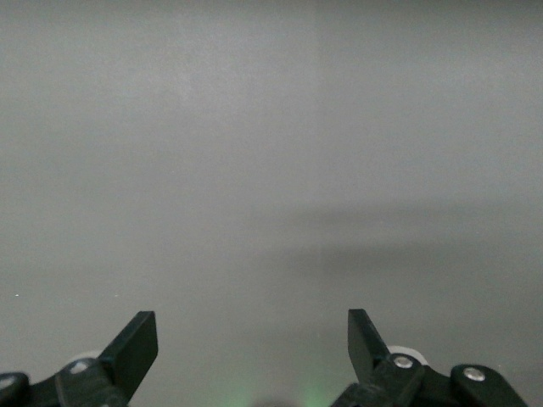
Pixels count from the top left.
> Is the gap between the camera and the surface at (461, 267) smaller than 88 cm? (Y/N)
Y
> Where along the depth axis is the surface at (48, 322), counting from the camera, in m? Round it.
Roughly 0.63 m
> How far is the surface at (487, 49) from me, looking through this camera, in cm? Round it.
Roughly 51 cm
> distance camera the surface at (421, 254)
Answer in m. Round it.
Roughly 0.59 m
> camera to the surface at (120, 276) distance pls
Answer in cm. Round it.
Roughly 60 cm
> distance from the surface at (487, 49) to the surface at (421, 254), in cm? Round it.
Roughly 35 cm
